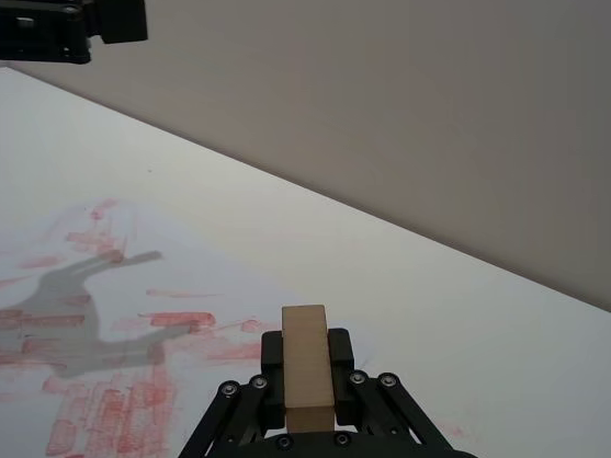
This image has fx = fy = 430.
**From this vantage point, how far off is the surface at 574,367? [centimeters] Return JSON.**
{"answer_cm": 31.0}

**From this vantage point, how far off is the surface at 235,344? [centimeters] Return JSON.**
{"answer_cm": 28.7}

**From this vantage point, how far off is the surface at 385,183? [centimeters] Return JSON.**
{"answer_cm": 43.5}

